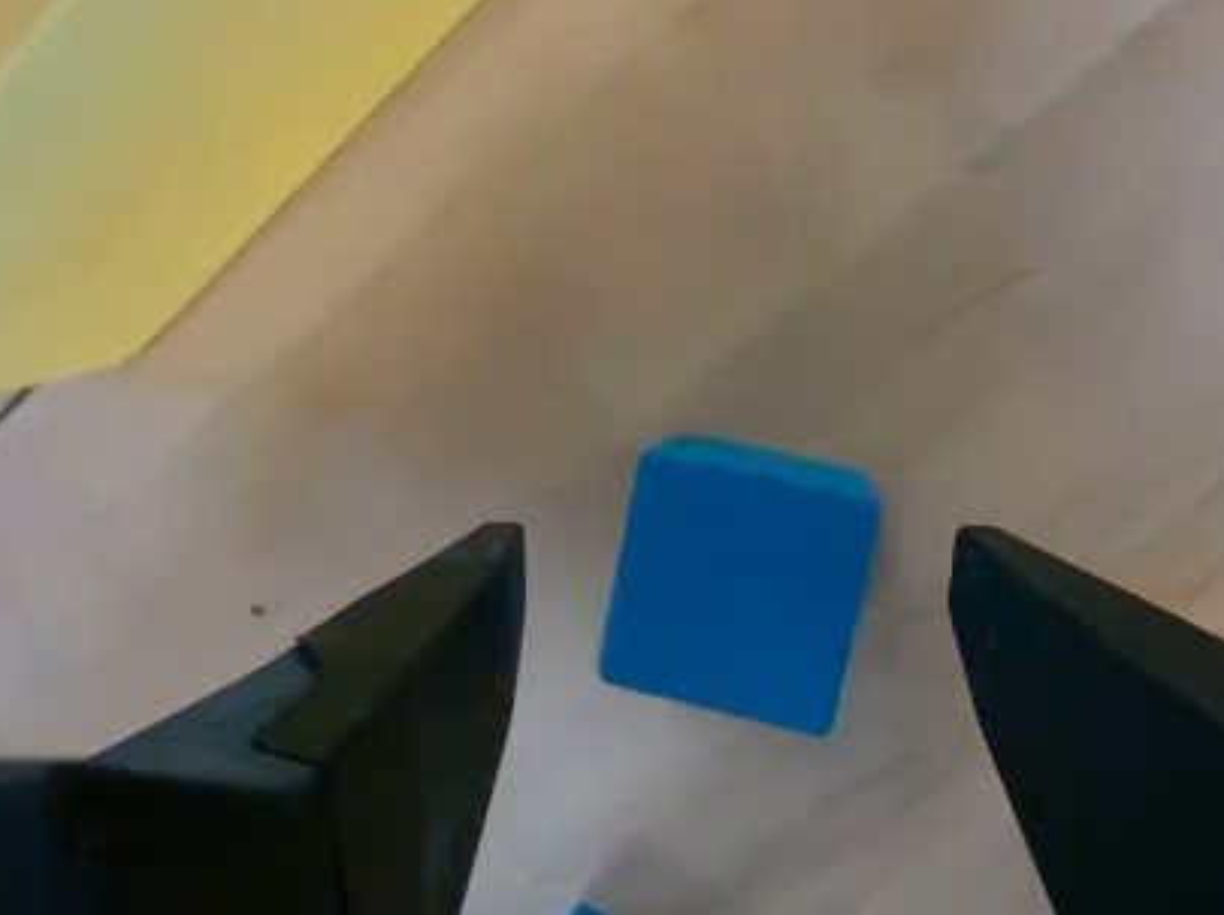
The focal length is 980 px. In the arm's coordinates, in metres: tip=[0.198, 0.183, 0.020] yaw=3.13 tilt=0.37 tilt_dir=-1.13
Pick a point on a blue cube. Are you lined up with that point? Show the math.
Blue cube: pixel (735, 587)
Spot straight below the gripper: (770, 547)
Gap right in the picture ≈ -0.005 m
Gap up in the picture ≈ -0.005 m
Picture right, in the arm's axes = (cos(yaw), sin(yaw)) = (cos(3.13), sin(3.13)) = (-1.000, 0.012)
Picture up, in the arm's axes = (-sin(yaw), cos(yaw)) = (-0.012, -1.000)
Move = gap right × picture right + gap up × picture up = -0.005 × (-1.000, 0.012) + (-0.005) × (-0.012, -1.000) = (0.005, 0.005) m
New position = tip + move = (0.198, 0.183) + (0.005, 0.005) = (0.203, 0.188) m
Length of the move = √(0.005² + 0.005²) = 0.007 m
Lined up (within 0.02 m)? 0.007 < 0.02, so yes
